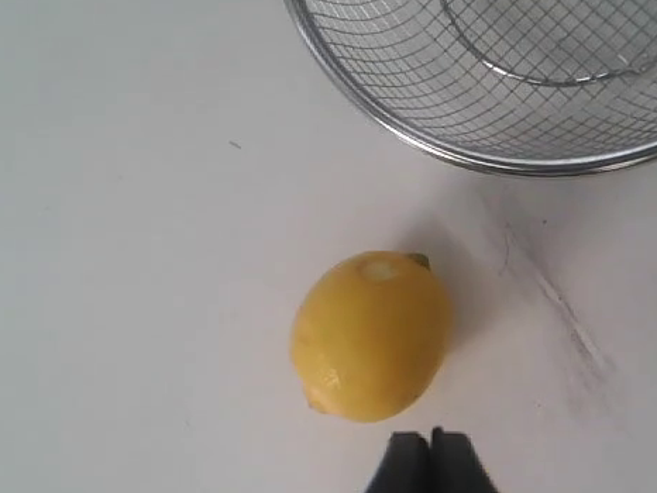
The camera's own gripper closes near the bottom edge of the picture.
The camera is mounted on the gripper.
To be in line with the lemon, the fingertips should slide 18 millimetres to the left.
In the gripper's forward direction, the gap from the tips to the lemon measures 115 millimetres.
